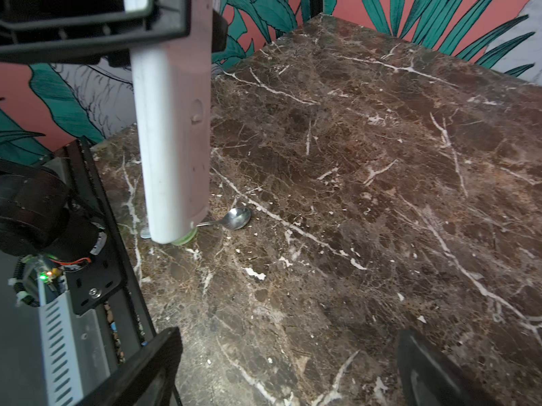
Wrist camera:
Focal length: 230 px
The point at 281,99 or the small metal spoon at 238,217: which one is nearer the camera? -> the small metal spoon at 238,217
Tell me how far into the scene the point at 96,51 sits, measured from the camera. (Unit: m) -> ~0.09 m
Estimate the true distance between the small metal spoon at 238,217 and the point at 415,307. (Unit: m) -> ~0.25 m
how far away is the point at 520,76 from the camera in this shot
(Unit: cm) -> ~42 cm
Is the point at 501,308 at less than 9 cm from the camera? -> no
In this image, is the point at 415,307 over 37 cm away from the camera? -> no
